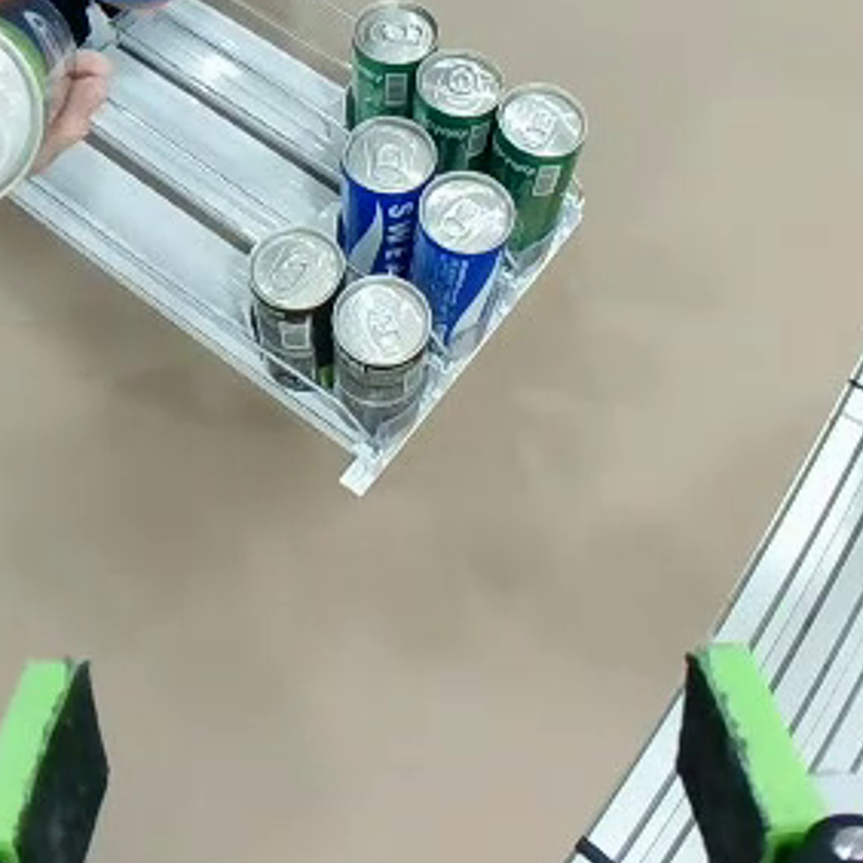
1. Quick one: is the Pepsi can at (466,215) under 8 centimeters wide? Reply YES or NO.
YES
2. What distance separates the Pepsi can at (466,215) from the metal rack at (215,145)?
24.8 centimeters
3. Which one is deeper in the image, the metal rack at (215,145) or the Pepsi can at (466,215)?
The farther one is the metal rack.
